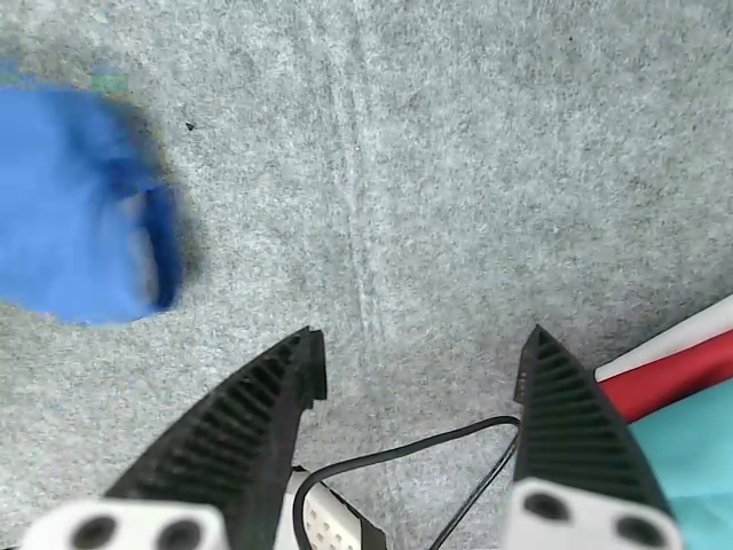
Q: Can you see whether pixel <627, 262> or pixel <701, 477> is farther from the camera?
A: Pixel <627, 262>
Q: what depth is pixel <25, 303> at
A rough figure will do.
A: 0.22m
Q: Is the separation between pixel <170, 249> and the camera under 0.1m?
A: No
Q: How much distance lies between pixel <701, 477> and pixel <285, 254>, point to point? A rough figure will do.
A: 0.17m
